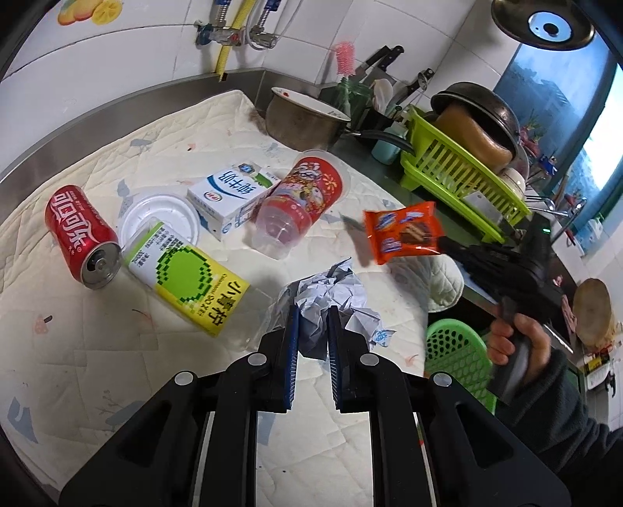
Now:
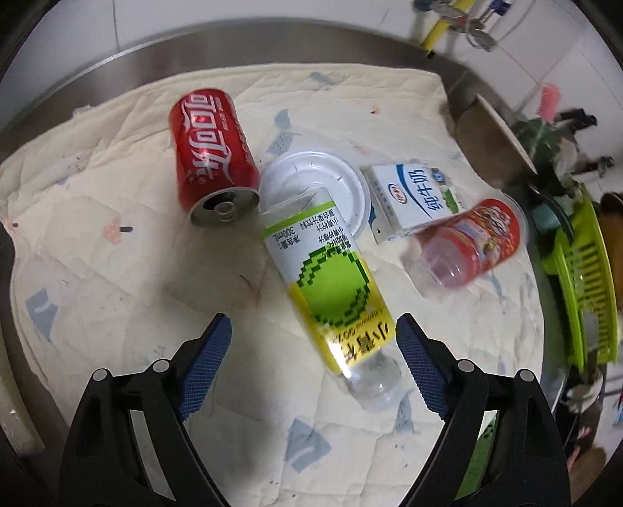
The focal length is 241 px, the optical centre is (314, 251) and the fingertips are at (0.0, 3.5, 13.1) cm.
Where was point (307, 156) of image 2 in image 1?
[143, 205]
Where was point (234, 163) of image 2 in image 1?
[95, 230]
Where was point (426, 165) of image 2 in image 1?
[234, 165]
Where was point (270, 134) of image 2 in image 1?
[117, 204]
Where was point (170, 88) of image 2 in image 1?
[39, 198]
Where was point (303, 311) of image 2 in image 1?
[171, 300]
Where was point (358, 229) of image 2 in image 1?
[197, 236]
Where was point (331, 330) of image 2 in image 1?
[195, 303]
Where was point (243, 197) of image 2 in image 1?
[110, 251]
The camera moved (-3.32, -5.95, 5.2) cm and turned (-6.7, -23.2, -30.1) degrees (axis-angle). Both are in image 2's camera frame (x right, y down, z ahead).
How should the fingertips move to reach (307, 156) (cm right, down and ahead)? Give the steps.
Match in image 1: (143, 205)
Lens distortion: too large to triangulate
Estimated depth ≈ 20.7 cm
Right of the camera ≈ -0.6 cm
Down from the camera ≈ -8.6 cm
Offset = (right, down, depth) - fingertips = (-0.6, -8.6, 20.7) - (0.0, 3.5, 13.1) = (-0.6, -12.1, 7.6) cm
Is that point where the fingertips would close? no
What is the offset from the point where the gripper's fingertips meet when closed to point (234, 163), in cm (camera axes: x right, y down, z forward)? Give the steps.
Match in image 1: (95, 230)
Lens distortion: too large to triangulate
Estimated depth ≈ 14.4 cm
Right of the camera ≈ -5.2 cm
Down from the camera ≈ -5.8 cm
Offset = (right, down, depth) - fingertips = (-5.2, -5.8, 14.4) - (0.0, 3.5, 13.1) = (-5.2, -9.3, 1.3) cm
Is that point where the fingertips would close? no
